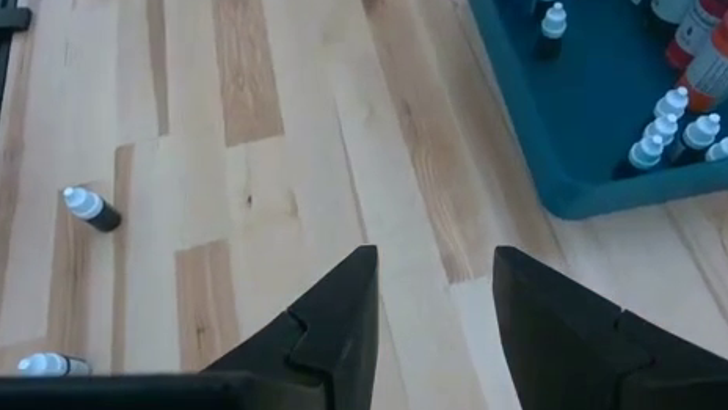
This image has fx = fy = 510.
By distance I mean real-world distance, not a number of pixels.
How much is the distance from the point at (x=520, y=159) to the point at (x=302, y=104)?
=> About 17.5 centimetres.
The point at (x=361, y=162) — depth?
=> About 37.9 centimetres.
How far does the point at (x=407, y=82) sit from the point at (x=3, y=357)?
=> About 34.0 centimetres.
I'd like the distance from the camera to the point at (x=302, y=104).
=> About 40.7 centimetres.
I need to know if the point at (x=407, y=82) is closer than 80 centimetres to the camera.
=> Yes.
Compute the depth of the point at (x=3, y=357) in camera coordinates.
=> About 34.6 centimetres.
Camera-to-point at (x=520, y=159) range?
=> About 36.6 centimetres.
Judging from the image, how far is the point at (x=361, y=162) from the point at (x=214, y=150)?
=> About 11.6 centimetres.
